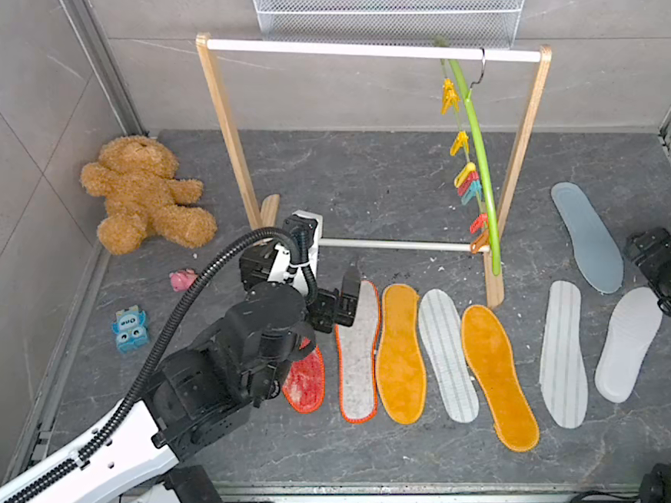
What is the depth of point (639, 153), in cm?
121.0
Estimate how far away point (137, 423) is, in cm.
48.0
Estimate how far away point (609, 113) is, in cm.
125.0
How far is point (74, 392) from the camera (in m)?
0.878
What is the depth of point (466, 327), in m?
0.938
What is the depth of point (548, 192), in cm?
112.0
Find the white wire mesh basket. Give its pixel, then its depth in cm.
(447, 7), 95.5 cm
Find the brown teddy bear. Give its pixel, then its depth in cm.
(137, 180), 103.5 cm
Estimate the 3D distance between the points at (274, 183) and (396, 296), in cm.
35.6
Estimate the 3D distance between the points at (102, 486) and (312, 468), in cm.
41.0
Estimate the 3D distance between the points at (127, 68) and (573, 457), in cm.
106.3
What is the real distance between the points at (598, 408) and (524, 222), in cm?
35.6
